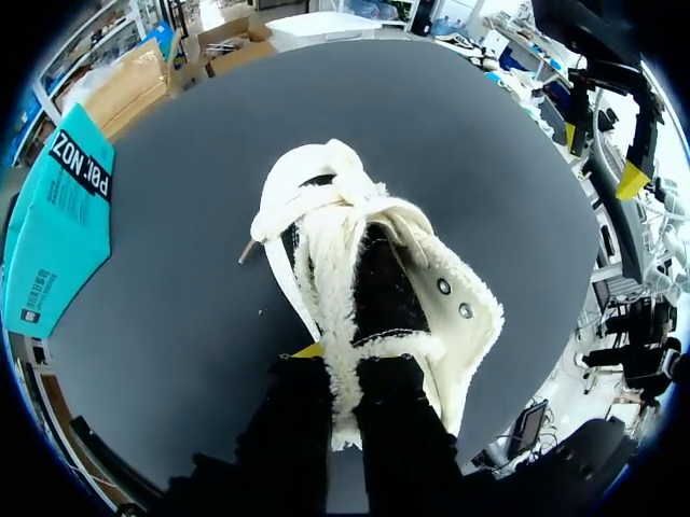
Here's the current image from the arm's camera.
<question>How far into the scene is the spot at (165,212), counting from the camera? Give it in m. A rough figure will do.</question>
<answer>0.19</answer>
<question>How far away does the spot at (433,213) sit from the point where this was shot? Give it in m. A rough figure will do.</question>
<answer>0.22</answer>
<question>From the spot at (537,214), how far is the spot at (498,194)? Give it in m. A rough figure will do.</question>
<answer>0.08</answer>
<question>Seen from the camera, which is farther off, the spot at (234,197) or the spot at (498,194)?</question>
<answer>spot at (498,194)</answer>
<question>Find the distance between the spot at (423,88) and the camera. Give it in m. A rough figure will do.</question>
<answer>0.29</answer>
